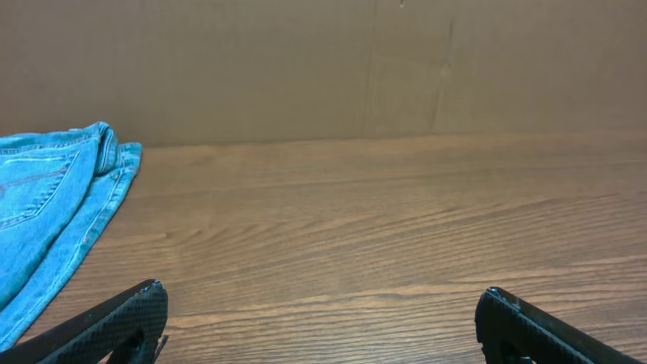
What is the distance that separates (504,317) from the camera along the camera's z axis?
0.269 ft

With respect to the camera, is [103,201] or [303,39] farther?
[303,39]

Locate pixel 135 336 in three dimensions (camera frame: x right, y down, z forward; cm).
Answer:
(-4.7, 3.8, 8.1)

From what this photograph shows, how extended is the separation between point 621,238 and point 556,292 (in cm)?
16.1

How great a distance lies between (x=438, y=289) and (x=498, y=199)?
0.708 ft

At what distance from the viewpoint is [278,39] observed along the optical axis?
0.531m

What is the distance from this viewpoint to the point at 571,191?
0.491 metres

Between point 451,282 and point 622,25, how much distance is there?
670 millimetres

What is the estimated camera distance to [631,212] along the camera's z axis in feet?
1.466

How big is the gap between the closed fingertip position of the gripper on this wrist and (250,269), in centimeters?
25.7

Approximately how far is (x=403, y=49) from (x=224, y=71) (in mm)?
309

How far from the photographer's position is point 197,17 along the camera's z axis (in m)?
0.495

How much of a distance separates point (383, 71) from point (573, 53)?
0.390 meters

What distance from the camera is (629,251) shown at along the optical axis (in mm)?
377

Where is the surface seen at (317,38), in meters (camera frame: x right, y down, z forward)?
(-0.011, -0.237, 0.540)

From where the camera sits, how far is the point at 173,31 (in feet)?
1.636

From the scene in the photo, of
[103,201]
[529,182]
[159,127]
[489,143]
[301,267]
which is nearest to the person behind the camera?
[301,267]

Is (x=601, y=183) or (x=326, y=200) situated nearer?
(x=326, y=200)

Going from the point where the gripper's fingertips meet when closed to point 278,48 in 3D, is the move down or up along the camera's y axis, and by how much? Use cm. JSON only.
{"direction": "up", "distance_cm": 25.5}

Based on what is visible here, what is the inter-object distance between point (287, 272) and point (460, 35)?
0.513 metres

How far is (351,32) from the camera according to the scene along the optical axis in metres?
0.545

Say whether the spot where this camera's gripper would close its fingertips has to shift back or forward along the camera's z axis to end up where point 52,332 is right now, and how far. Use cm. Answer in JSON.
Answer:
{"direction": "back", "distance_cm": 3.3}

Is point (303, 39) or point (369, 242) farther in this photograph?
point (303, 39)

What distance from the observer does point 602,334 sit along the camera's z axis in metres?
0.281

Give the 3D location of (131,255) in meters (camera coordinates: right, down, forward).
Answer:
(-0.204, 0.077, 0.345)

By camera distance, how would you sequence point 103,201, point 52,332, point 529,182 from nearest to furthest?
point 52,332 → point 103,201 → point 529,182

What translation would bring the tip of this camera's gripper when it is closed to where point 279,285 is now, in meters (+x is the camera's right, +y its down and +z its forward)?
(-0.043, 0.066, 0.222)
